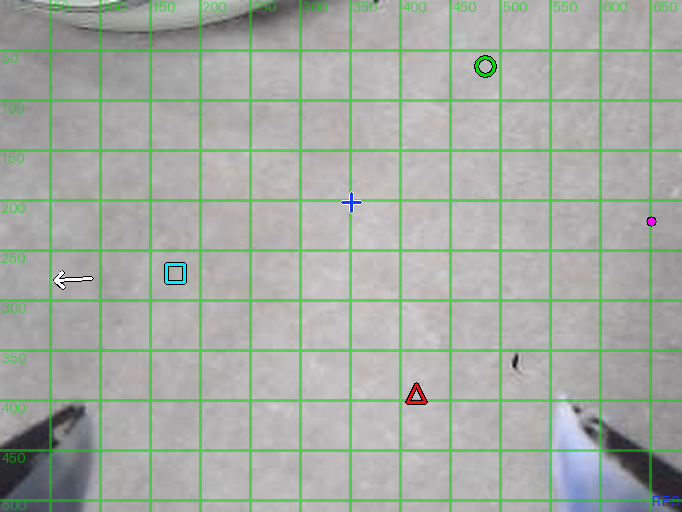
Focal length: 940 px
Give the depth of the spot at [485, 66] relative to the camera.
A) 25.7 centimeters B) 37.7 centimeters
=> B
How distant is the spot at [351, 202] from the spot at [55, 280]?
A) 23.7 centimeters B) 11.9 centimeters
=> B
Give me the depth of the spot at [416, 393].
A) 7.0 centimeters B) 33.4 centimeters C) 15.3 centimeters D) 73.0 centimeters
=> B
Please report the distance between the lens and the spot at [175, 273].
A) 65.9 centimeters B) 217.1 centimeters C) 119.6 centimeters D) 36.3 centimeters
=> D
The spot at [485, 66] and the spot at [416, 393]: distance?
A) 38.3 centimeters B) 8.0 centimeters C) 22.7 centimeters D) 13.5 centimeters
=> D
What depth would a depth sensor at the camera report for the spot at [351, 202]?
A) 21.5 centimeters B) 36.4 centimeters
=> B
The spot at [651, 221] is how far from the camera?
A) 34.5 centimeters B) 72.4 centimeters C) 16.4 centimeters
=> A
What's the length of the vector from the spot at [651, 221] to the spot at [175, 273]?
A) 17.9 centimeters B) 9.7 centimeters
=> A
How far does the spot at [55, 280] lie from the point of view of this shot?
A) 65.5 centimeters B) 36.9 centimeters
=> B
